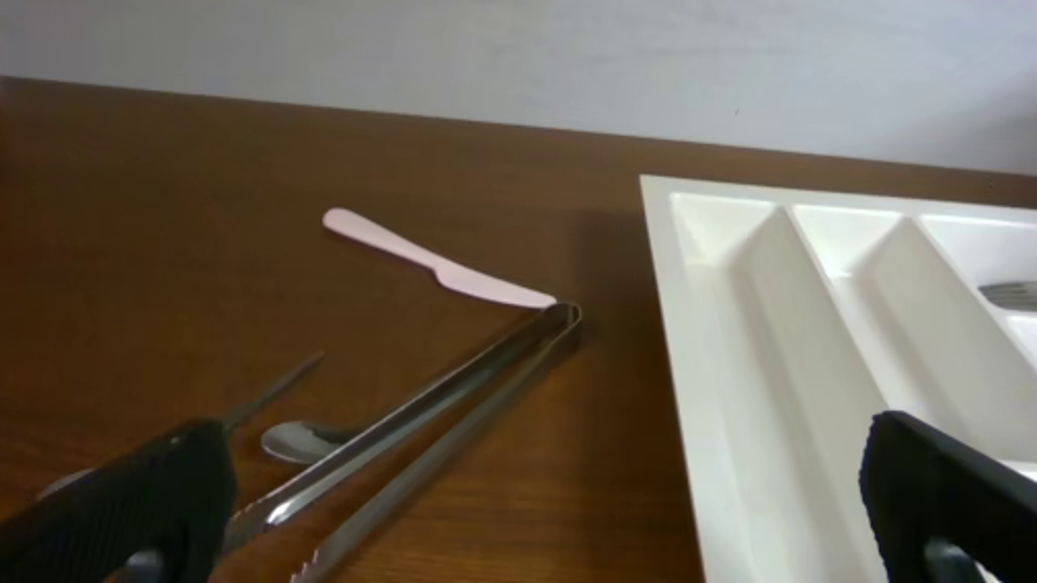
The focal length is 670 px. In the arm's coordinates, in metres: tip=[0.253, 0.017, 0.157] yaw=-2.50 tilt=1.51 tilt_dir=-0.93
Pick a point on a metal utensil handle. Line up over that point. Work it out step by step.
Metal utensil handle: at (374, 512)
Going straight down, the gripper lands: below the image
Error right in the image ≈ -0.057 m
Error up in the image ≈ 0.104 m
Image right, in the arm's axes = (cos(yaw), sin(yaw)) = (cos(-2.50), sin(-2.50)) = (-0.801, -0.598)
Image up, in the arm's axes = (-sin(yaw), cos(yaw)) = (0.598, -0.801)
Move = error right * image right + error up * image up = -0.057 * (-0.801, -0.598) + 0.104 * (0.598, -0.801) = (0.108, -0.049) m
New position = tip + move = (0.253, 0.017) + (0.108, -0.049) = (0.361, -0.032) m
Distance to move = sqrt(0.108^2 + (-0.049)^2) = 0.119 m
Lined up before the move (within 0.02 m)? 0.119 >= 0.02, so no
